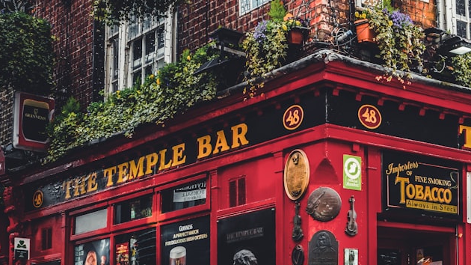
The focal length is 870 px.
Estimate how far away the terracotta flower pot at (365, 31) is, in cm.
1003.1
